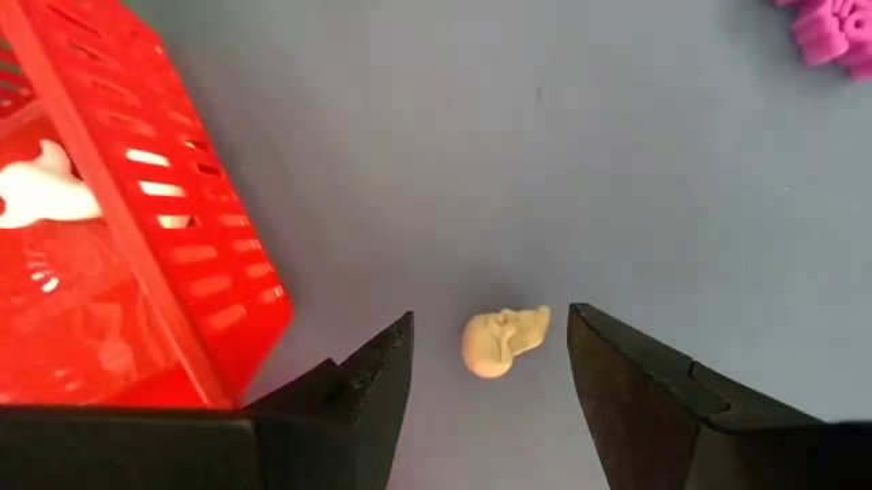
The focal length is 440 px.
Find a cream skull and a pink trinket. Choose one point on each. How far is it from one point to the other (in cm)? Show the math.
Cream skull: at (500, 342), depth ≈ 11.0 cm
Pink trinket: at (830, 31), depth ≈ 9.3 cm
Gap in the image plane ≈ 9.7 cm
Depth gap = 11.0 - 9.3 = 1.7 cm
Total distance = √(gap in the image plane² + depth gap²) = √(9.7² + 1.7²) = 9.8 cm
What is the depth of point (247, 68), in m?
0.121
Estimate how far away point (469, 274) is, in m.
0.121
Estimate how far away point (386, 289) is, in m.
0.125
